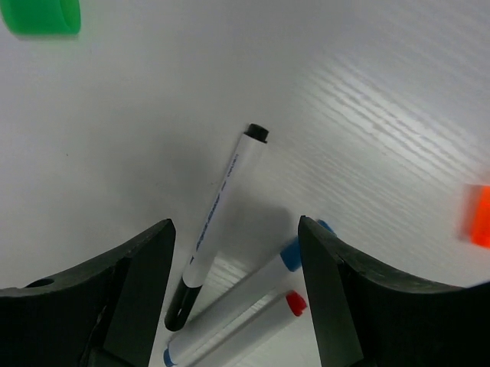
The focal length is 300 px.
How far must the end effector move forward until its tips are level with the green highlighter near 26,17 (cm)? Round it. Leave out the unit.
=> 7
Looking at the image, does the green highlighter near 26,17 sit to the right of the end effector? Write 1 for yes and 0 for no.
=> 0
